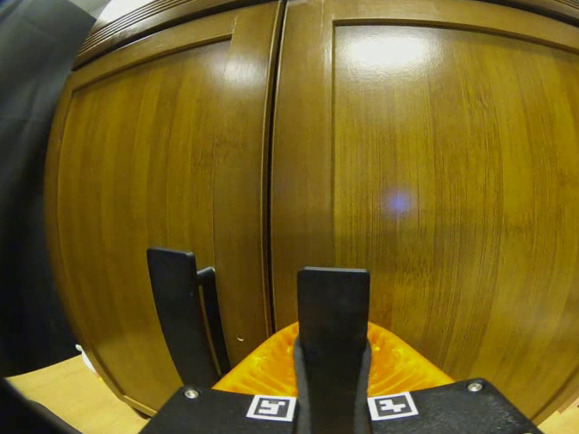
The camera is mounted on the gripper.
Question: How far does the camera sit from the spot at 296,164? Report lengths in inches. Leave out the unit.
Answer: 5.5

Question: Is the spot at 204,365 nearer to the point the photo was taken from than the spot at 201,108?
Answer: Yes

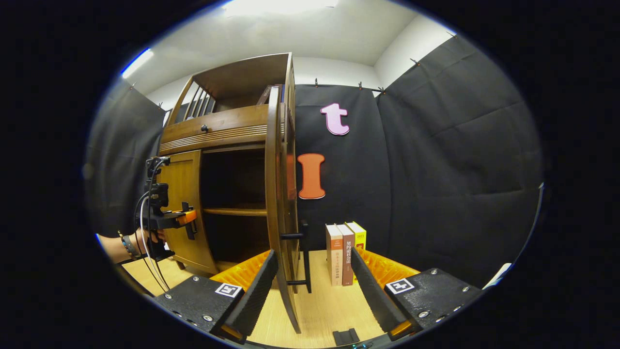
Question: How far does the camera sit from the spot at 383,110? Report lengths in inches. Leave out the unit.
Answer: 42.1

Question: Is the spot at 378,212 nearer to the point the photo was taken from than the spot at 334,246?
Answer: No

